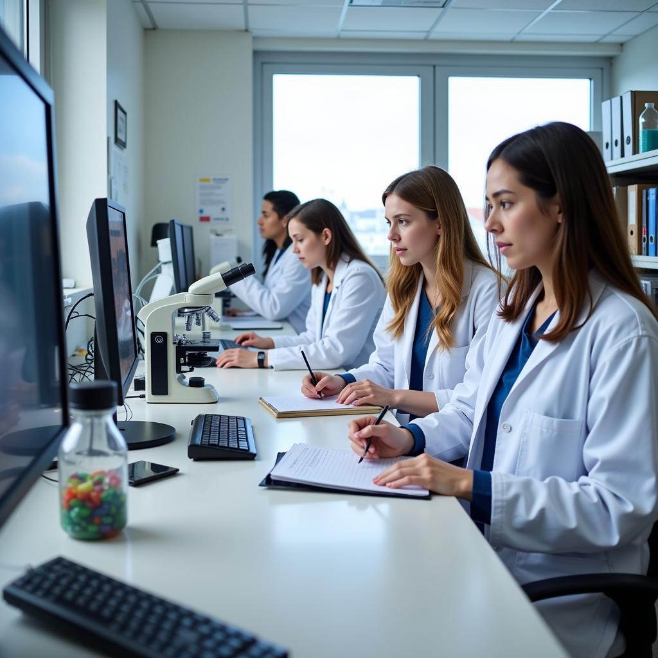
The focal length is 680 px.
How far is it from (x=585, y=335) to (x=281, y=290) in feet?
8.60

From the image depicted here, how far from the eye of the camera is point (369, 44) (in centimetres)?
445

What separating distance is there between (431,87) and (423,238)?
3076mm

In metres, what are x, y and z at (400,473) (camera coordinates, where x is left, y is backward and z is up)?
(-0.11, -1.03, -0.22)

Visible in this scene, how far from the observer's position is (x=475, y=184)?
475cm

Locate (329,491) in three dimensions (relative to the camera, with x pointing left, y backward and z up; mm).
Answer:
(-1, -1024, -243)

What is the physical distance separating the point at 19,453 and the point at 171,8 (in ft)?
12.2

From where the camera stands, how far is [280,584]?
731 millimetres

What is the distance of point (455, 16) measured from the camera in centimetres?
399

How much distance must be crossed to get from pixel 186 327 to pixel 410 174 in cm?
76

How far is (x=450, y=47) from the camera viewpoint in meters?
4.49

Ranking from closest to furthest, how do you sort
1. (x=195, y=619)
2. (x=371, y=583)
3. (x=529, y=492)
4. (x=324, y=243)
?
(x=195, y=619), (x=371, y=583), (x=529, y=492), (x=324, y=243)

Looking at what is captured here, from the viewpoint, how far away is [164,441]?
128 cm

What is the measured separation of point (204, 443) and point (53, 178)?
51 centimetres

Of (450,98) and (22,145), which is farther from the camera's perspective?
(450,98)

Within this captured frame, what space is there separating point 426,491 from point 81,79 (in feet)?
9.02

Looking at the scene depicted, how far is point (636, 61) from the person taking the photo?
14.4ft

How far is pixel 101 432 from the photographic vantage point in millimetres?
804

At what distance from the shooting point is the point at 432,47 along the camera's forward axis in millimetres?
4496

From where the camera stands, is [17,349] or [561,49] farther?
[561,49]

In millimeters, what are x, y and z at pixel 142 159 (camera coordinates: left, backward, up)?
(1164, -4262, 1056)

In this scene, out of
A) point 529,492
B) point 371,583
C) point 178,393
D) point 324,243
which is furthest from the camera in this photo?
point 324,243

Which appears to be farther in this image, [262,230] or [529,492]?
[262,230]
